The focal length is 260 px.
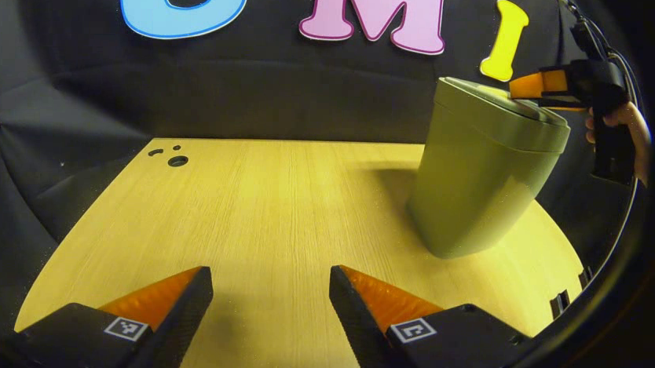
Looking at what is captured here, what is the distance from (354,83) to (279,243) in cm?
43.2

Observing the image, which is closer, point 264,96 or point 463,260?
point 463,260

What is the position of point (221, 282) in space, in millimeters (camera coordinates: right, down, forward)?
(-141, 165, 312)

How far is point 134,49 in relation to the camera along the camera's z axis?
0.36m

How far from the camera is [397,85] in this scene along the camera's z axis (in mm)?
560

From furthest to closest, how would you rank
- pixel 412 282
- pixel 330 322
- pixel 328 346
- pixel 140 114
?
pixel 140 114 → pixel 412 282 → pixel 330 322 → pixel 328 346

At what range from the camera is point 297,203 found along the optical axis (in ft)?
1.61

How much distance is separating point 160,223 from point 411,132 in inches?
25.79

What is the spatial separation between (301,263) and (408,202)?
272mm

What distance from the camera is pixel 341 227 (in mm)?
450

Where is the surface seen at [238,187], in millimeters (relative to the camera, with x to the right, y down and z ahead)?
(-186, 9, 504)

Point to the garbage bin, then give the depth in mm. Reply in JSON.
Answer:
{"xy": [481, 173], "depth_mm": 279}

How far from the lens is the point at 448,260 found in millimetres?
400

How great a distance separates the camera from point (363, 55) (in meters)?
0.49

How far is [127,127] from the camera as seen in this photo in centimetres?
50.9

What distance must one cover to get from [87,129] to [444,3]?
1.00m

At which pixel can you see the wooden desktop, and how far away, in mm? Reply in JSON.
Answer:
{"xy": [267, 216], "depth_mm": 448}

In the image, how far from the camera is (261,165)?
58.4 centimetres
